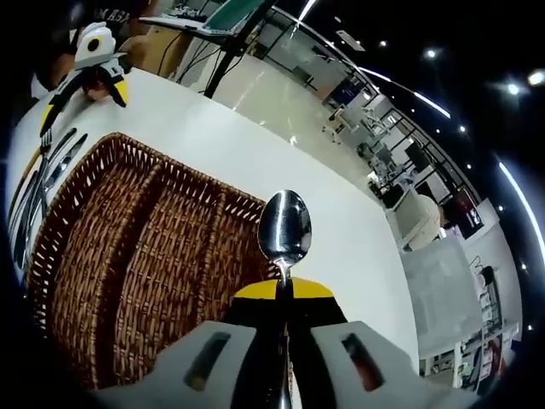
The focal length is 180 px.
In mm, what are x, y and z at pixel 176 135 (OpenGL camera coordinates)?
(-172, 112, -247)

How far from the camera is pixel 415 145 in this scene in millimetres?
2128

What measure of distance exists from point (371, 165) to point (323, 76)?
2.764 metres

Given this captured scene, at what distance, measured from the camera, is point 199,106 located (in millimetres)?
329

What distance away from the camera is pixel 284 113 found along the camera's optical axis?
2.618 meters

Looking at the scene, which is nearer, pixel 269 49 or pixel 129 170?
pixel 129 170

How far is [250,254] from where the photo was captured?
0.708 ft

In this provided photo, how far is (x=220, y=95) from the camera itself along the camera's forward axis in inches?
74.08

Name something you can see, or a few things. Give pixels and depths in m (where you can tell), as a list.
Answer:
- steel spoon (285,226)
- wicker tray (145,256): 0.137 m
- floor (281,102): 2.821 m

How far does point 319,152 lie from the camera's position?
2.494 meters

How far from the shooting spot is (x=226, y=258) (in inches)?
7.63

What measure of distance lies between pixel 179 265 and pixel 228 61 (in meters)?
0.659

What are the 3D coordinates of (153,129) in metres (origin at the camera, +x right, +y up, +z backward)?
(-0.209, 0.122, -0.223)

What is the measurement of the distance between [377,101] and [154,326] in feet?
17.824

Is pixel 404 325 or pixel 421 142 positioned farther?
pixel 421 142

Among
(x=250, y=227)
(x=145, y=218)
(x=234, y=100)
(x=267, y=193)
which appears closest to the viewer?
(x=145, y=218)

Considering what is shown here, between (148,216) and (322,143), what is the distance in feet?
9.529

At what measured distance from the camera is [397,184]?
2.696 m
